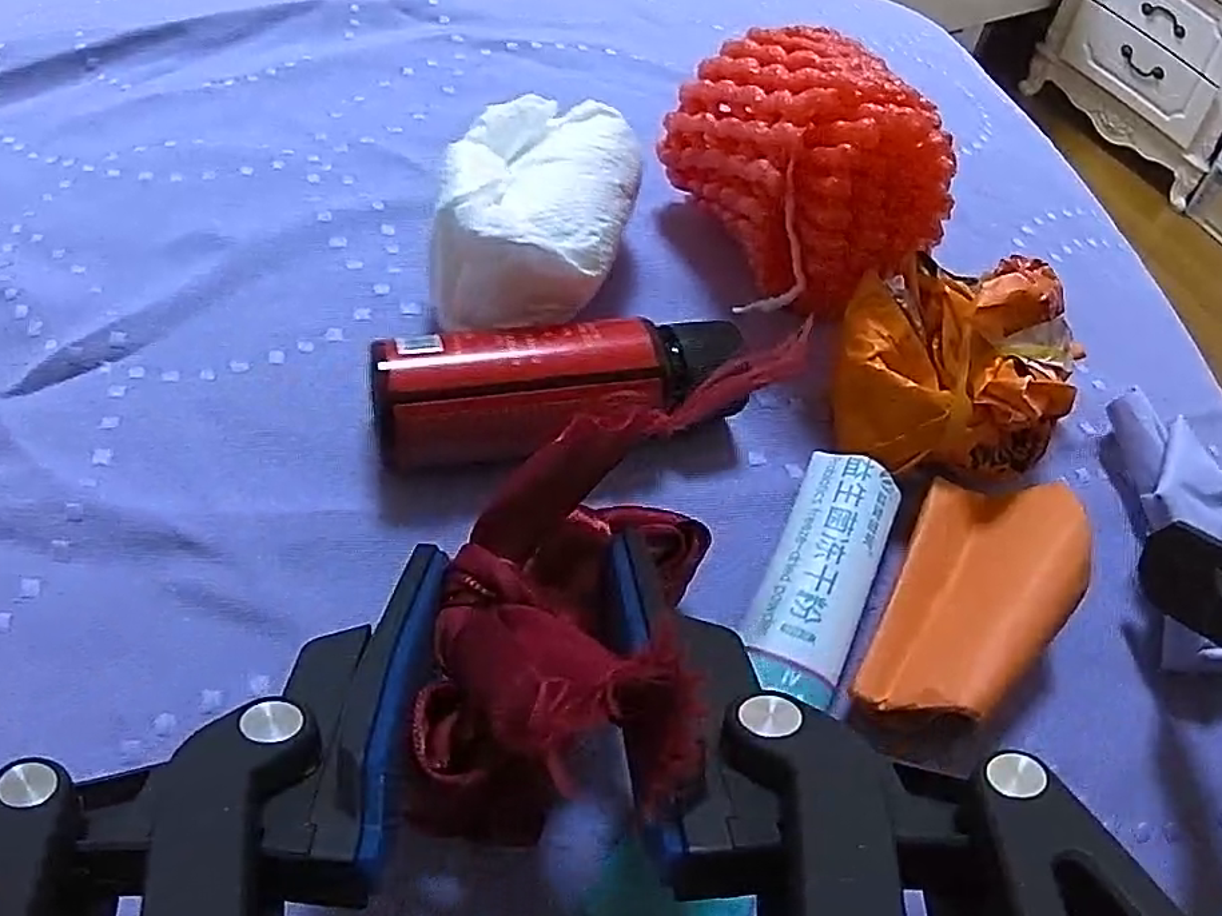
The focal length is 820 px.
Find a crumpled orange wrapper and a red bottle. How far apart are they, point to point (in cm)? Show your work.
Crumpled orange wrapper: at (954, 377), depth ≈ 14.4 cm
Red bottle: at (530, 383), depth ≈ 14.1 cm
Gap across the image ≈ 8.3 cm
Depth gap = 14.4 − 14.1 = 0.3 cm
Straight-line distance = √(gap across the image² + depth gap²) = √(8.3² + 0.3²) = 8.3 cm
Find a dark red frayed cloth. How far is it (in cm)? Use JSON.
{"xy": [556, 670], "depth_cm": 8.7}
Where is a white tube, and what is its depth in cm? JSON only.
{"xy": [823, 566], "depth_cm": 13.1}
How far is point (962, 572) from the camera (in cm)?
13.1
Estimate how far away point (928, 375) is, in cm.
14.7
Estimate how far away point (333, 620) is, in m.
0.129
